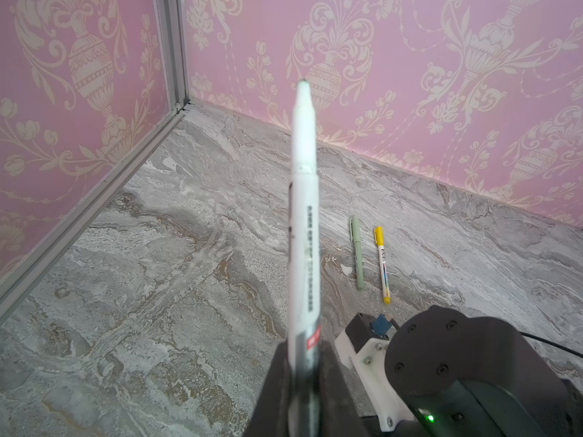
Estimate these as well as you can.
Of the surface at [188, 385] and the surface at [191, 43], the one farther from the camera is the surface at [191, 43].
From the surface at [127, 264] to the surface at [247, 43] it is 18.0 inches.
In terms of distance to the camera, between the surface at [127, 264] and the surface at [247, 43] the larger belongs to the surface at [247, 43].
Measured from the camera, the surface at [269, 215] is 17.2 inches away.
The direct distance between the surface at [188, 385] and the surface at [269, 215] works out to 9.8 inches.
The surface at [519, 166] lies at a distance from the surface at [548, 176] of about 3.3 inches.
